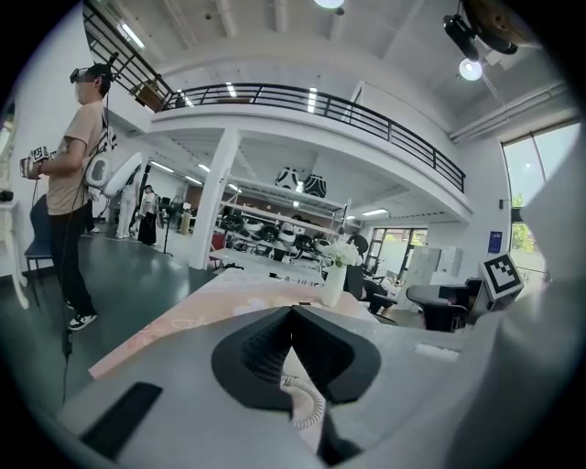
- measured depth of the spot at (204, 144): 2.9 meters.
- more remote of the spot at (411, 197) and the spot at (415, 223): The spot at (415, 223).
- the spot at (271, 140) camera distance: 2.0 meters.
- the spot at (403, 310) distance from lens: 2.6 meters.
- distance from the spot at (204, 144) to the spot at (331, 300): 4.3 meters.
- the spot at (411, 197) distance from the spot at (300, 197): 2.9 meters.
- farther of the spot at (300, 197) and the spot at (331, 300): The spot at (300, 197).
- Euclidean distance the spot at (271, 140) to the spot at (403, 310): 4.6 meters.
